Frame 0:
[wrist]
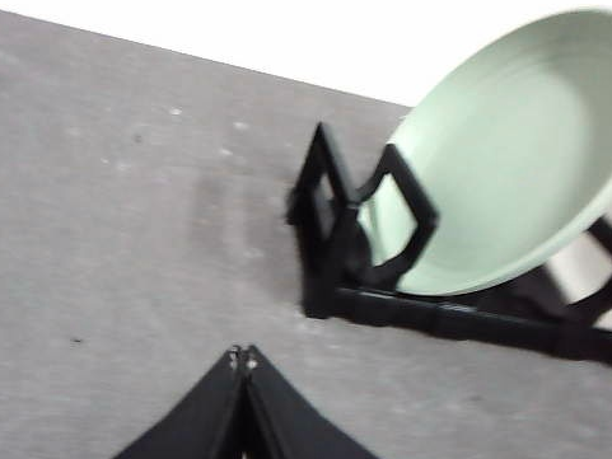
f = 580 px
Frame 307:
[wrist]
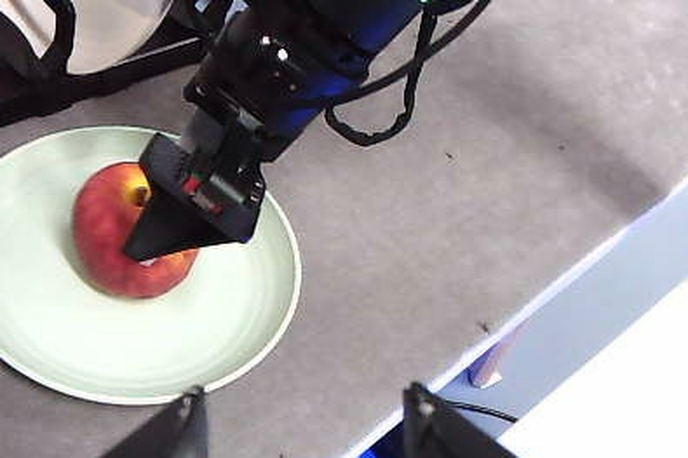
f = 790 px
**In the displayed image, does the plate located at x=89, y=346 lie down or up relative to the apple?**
down

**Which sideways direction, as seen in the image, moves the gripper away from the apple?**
right

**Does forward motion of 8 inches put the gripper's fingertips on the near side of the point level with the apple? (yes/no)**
yes

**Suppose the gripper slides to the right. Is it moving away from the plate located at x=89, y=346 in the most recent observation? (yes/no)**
yes

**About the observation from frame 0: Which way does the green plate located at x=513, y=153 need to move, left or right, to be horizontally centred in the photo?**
left

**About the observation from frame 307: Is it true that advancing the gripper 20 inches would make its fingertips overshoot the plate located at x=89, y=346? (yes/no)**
yes

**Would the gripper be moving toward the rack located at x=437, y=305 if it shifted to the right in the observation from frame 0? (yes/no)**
yes

